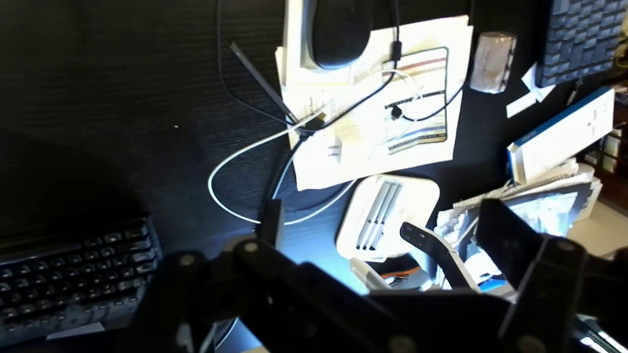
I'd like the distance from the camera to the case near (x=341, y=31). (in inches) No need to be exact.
18 in.

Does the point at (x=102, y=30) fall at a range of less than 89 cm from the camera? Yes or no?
Yes.

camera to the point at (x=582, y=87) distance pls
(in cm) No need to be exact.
68 cm.

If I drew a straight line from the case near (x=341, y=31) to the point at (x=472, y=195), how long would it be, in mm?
465 mm.

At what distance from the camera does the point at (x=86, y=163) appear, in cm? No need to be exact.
45 cm.

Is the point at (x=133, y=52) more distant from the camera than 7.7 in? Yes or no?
Yes.

